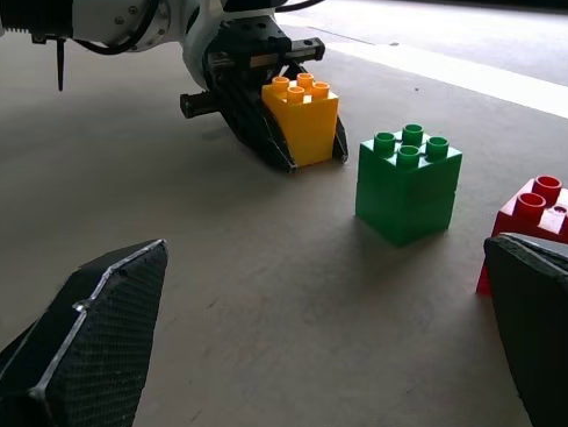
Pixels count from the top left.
The camera is separated from the point at column 394, row 310 by 18 cm.
When the point at column 172, row 23 and the point at column 306, row 383 are compared by camera distance, the farther is the point at column 172, row 23.
distance from the point at column 172, row 23 to the point at column 222, row 254 is roughly 20 cm
